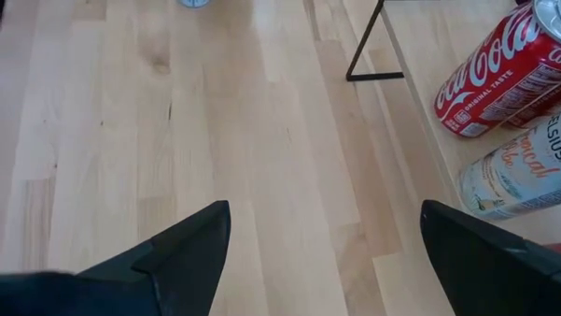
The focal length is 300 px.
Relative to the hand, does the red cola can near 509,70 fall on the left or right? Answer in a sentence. In the photo, the red cola can near 509,70 is found to the right of the gripper.
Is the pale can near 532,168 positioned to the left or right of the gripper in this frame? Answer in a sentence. In the photo, the pale can near 532,168 is found to the right of the gripper.
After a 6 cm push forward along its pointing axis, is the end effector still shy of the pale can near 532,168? Yes.
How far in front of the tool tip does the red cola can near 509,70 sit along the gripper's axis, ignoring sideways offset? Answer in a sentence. For the fingertips to be even with the red cola can near 509,70, the arm must advance 14.0 cm.
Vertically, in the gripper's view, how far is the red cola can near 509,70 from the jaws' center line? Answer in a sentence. In the gripper frame, the vertical correction needed to align with the red cola can near 509,70 is 4.6 cm up.
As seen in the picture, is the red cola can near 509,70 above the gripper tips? Yes.
